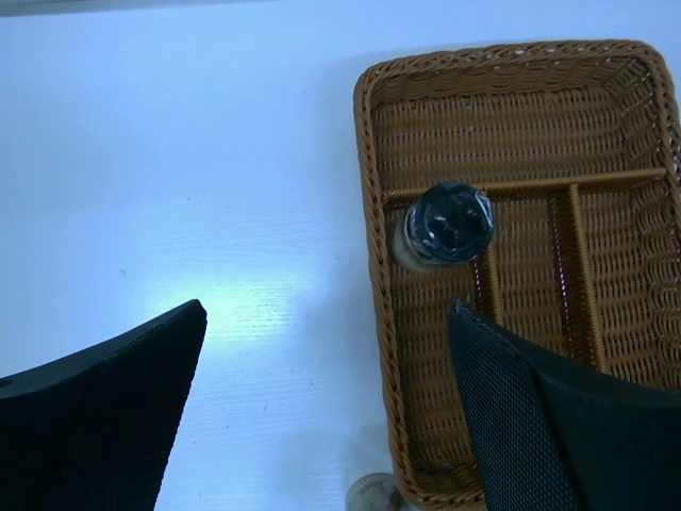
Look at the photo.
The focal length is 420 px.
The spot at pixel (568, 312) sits 16 inches from the camera.
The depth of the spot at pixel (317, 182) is 17 inches.
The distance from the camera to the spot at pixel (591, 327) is 14 inches.
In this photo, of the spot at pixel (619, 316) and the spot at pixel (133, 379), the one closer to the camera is the spot at pixel (133, 379).
